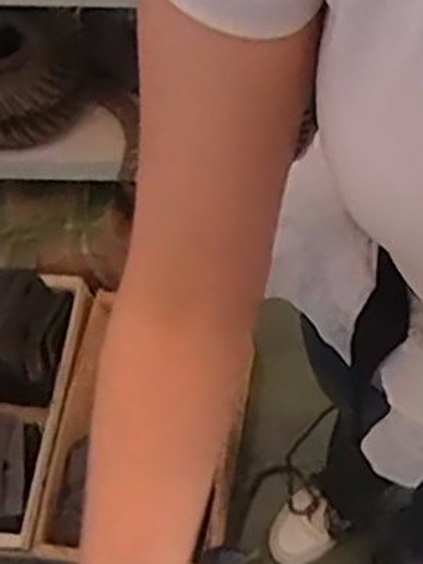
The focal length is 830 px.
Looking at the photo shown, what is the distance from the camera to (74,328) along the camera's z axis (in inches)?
49.70

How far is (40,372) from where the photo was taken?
124.1 centimetres

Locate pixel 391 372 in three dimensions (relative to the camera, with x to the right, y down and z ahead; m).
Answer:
(0.099, 0.050, 0.448)

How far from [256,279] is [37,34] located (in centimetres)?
88.3

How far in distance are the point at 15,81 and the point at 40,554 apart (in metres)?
0.625

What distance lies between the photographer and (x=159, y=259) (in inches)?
13.79

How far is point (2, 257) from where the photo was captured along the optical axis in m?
1.294

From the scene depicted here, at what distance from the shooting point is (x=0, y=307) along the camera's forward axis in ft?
4.141

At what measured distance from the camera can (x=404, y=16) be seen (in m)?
0.216

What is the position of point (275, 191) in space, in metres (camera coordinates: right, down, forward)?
(0.027, -0.038, 0.347)

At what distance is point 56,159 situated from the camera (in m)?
1.190

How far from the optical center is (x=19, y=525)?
1129 mm

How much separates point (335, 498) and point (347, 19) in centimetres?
112.2

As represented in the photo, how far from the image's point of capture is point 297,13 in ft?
0.872

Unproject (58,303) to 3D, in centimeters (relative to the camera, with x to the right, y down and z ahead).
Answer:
(-22.5, 3.2, 126.6)
